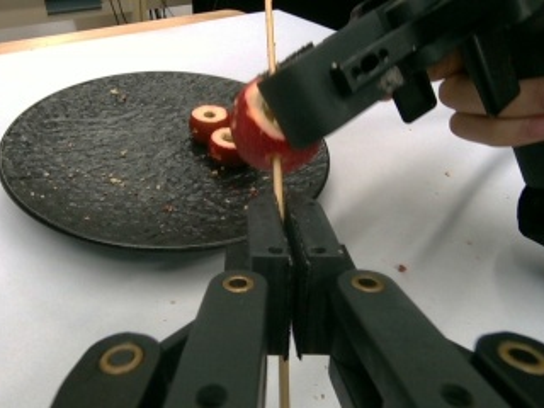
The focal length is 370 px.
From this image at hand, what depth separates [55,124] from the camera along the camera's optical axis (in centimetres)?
24.0

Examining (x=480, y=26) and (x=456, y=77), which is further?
(x=456, y=77)

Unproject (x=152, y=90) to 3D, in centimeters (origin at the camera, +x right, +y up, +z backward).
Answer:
(-9.9, 9.4, -29.8)

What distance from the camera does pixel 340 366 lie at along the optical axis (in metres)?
0.074

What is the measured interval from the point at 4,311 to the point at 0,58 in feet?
0.995

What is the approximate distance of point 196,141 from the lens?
266 millimetres

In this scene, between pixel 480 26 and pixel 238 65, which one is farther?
pixel 238 65

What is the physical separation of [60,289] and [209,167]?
0.118 metres

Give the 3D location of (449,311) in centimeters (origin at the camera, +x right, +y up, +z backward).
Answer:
(9.2, -5.6, -19.8)

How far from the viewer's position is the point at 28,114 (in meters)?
0.234

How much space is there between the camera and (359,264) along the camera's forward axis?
0.701 feet

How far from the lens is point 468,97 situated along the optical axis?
16.7 cm

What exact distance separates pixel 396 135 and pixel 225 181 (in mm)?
181

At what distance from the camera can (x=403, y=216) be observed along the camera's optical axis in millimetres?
252

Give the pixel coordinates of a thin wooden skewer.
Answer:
(269, 33)

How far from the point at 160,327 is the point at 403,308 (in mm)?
129

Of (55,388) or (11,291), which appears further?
(11,291)

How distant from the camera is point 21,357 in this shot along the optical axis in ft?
0.469
